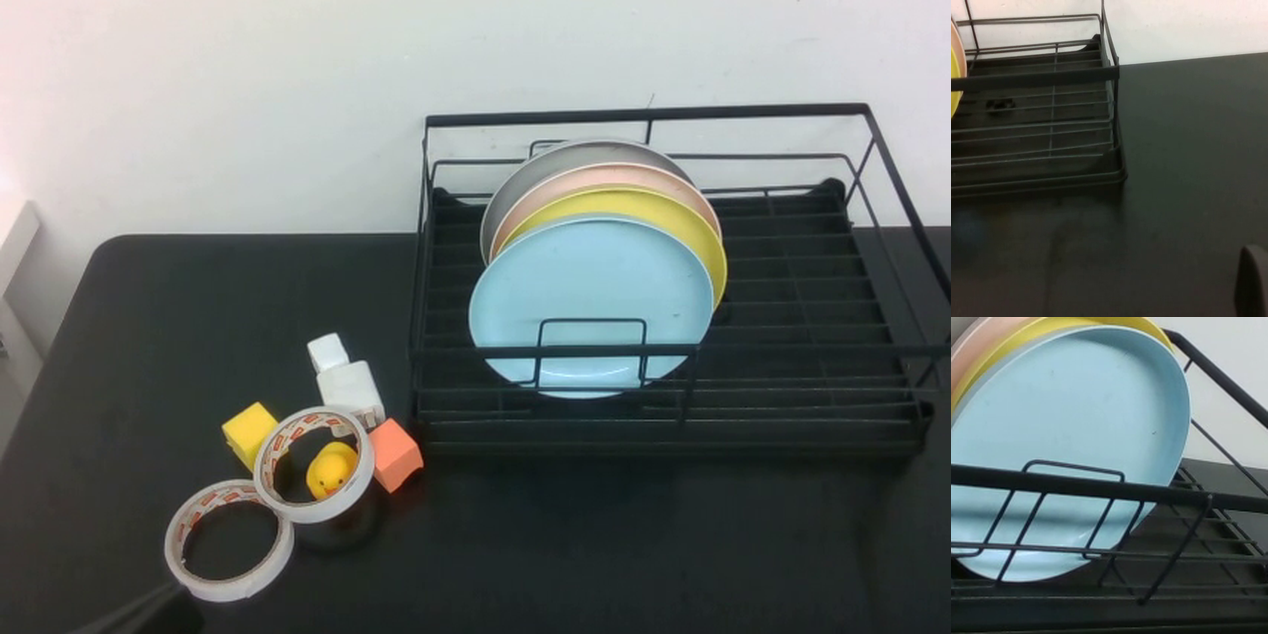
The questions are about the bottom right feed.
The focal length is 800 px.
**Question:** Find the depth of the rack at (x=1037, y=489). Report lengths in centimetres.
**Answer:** 43.5 centimetres.

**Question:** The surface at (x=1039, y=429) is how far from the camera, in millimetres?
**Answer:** 549 millimetres.

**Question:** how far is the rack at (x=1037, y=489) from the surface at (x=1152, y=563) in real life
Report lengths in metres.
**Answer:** 0.257 metres.

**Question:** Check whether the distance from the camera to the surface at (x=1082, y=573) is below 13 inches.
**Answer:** No.

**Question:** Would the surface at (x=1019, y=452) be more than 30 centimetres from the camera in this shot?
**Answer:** Yes.

